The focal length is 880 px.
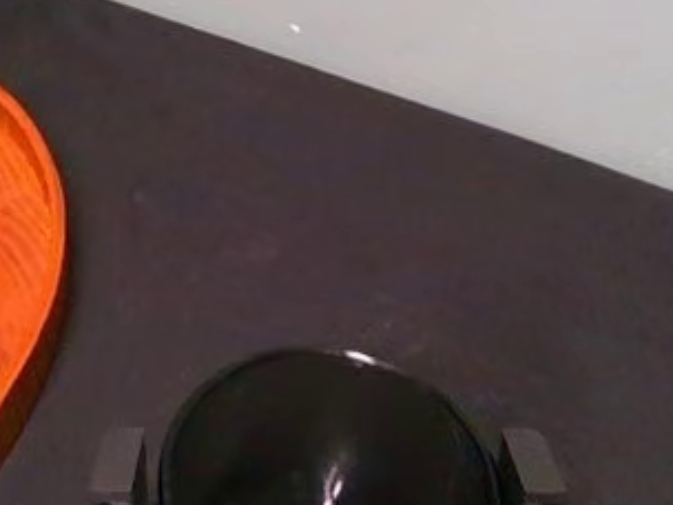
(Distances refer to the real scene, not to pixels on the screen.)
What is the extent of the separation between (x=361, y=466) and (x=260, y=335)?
0.084m

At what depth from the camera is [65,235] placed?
0.900 feet

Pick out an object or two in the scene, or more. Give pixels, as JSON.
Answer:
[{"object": "glass", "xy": [330, 470]}]

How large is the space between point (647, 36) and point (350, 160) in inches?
5.06

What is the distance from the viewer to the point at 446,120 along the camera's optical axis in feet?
1.281

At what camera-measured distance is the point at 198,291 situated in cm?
28.5

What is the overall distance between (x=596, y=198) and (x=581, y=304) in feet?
0.225

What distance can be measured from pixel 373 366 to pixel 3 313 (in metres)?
0.130

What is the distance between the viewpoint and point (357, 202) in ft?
1.099

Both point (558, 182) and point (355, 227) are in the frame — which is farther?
point (558, 182)

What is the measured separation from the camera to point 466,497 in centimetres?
18.2

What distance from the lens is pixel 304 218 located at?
0.323 metres

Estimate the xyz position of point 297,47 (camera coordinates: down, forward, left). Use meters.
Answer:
(-0.101, 0.424, 0.019)

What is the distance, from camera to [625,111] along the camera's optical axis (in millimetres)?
370

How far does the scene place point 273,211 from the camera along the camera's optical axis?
1.060 feet

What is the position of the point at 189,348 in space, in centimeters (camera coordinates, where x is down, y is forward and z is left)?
(2.9, 26.5, 4.5)

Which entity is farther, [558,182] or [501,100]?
[501,100]

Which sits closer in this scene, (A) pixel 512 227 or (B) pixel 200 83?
(A) pixel 512 227
